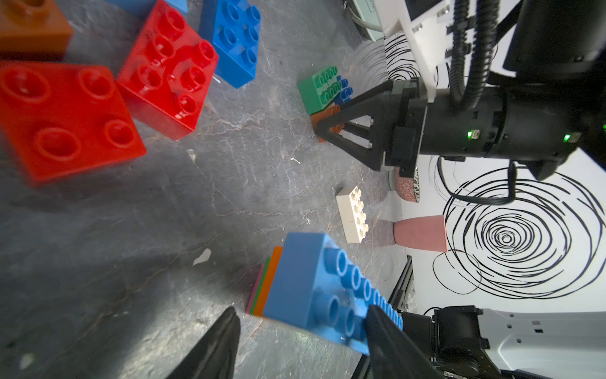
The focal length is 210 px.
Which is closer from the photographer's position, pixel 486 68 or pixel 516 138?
pixel 486 68

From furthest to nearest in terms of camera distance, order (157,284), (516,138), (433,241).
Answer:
(433,241) > (516,138) > (157,284)

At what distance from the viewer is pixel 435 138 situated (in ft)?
0.607

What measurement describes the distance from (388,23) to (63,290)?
0.237 meters

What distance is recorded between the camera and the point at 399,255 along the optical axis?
1.818 ft

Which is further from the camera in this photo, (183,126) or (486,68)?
(486,68)

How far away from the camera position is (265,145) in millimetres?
171

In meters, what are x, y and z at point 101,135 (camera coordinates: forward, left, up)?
(0.073, 0.069, 0.018)

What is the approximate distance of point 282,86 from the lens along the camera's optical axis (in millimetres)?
198

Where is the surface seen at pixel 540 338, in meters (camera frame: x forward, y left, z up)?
(0.280, -0.319, -0.182)

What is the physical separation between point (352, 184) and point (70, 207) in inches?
11.52

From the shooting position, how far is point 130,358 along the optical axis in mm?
90

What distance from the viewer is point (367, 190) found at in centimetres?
38.4

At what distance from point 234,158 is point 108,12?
84 mm

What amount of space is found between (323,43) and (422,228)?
412 millimetres

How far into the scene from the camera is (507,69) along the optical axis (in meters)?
0.161

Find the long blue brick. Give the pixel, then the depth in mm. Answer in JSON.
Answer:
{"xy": [305, 278], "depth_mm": 75}

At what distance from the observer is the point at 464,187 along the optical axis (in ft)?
1.966
